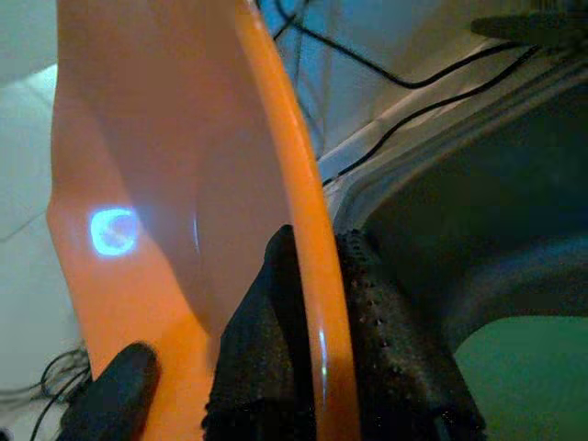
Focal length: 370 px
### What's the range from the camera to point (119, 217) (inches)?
Somewhere near 8 in.

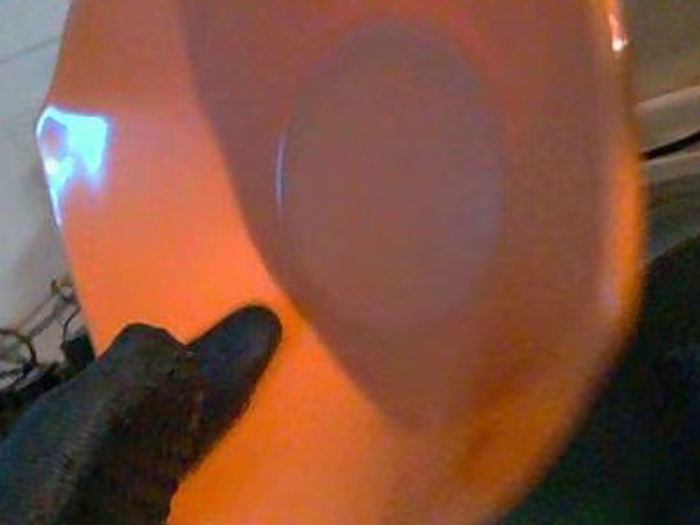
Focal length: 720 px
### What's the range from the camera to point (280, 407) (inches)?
Somewhere near 8 in.

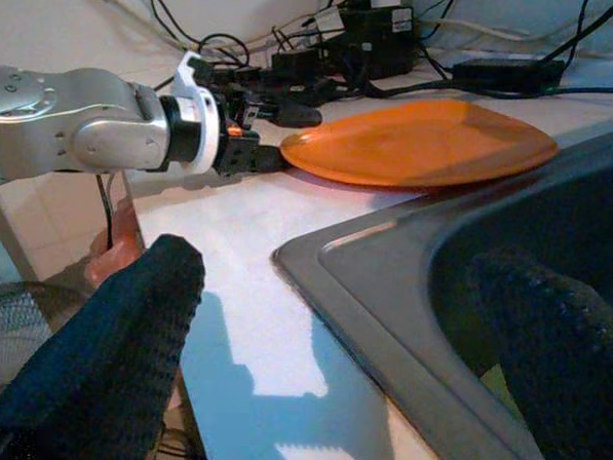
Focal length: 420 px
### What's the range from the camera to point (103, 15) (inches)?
Somewhere near 27 in.

